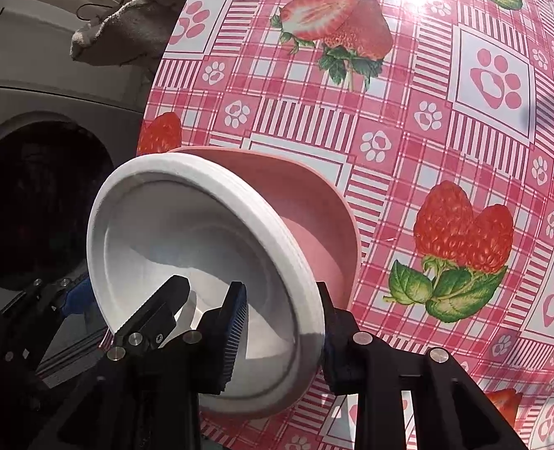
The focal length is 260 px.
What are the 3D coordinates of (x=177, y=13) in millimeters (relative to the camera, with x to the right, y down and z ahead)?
(-146, -310, 257)

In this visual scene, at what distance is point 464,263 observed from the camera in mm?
135

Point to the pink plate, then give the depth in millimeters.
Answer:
[309, 213], 153 millimeters

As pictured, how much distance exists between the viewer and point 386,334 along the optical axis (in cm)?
15.7

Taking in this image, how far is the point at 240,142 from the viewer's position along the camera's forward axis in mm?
172

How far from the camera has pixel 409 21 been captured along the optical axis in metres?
0.122

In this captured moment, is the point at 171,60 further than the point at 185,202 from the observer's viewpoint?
Yes

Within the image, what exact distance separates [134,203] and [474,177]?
0.657 feet

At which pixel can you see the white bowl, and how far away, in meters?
(176, 230), 0.134 meters

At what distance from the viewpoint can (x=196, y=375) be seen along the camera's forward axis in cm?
6.6

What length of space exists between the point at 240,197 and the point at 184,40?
187mm

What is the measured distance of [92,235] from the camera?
4.37 inches

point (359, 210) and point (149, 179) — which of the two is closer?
point (149, 179)

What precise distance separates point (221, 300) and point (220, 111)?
5.15 inches

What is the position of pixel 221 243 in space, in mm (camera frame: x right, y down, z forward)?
(-30, 10, 134)

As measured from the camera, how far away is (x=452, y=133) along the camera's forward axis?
12.8 cm

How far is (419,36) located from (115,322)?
10.85 inches

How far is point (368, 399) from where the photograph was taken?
0.169 feet

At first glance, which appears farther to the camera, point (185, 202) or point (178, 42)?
point (178, 42)
